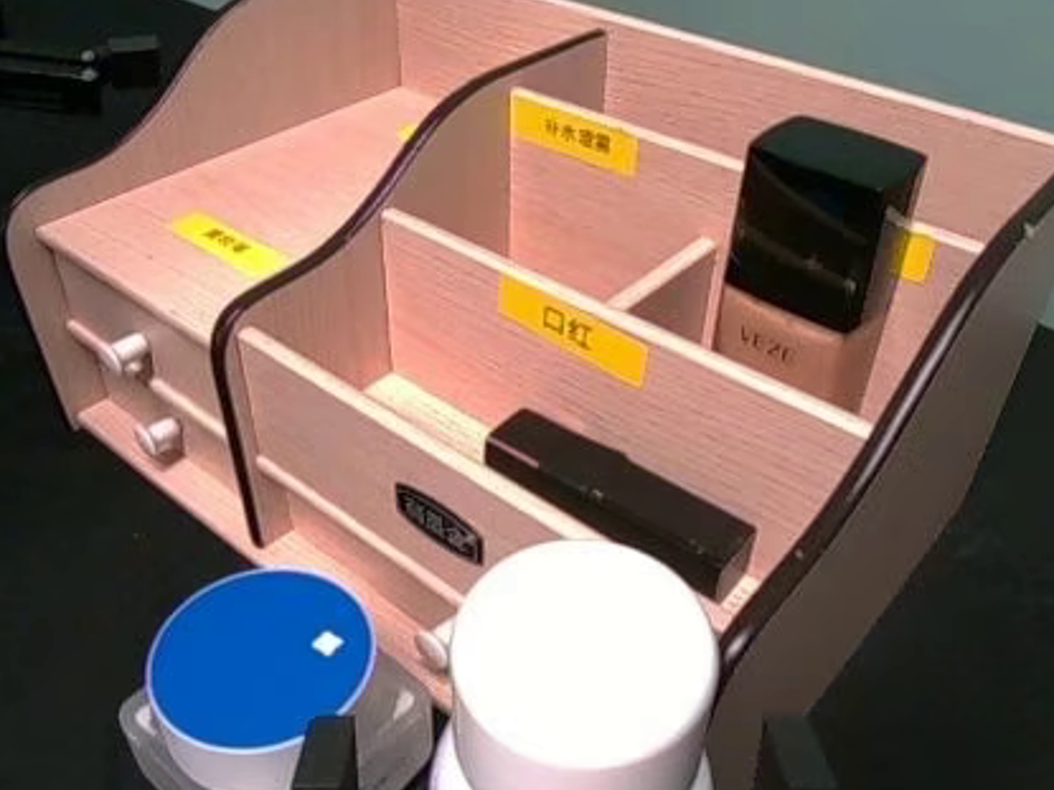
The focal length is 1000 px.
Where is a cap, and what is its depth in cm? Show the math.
Location: (582, 646)
Opposite edges: (453, 694), (712, 694)
Span in the image = 712 - 453 = 259 px
Physical span ~ 3.3 cm
Distance = focal length * physical span / span in the image = 1000 * 3.3 / 259 = 12.7 cm
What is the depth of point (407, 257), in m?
0.30
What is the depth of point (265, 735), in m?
0.22
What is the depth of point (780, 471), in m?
0.24
